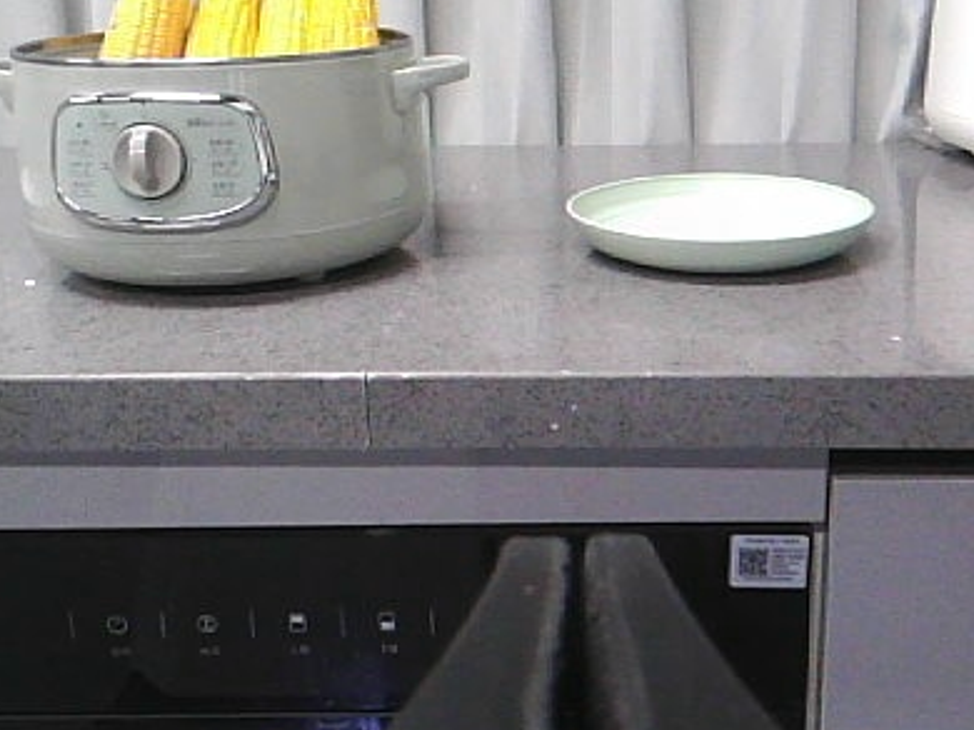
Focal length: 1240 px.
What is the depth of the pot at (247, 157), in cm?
71.4
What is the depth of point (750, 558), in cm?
64.0
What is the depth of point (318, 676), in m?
0.667
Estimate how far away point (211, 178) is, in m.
0.672
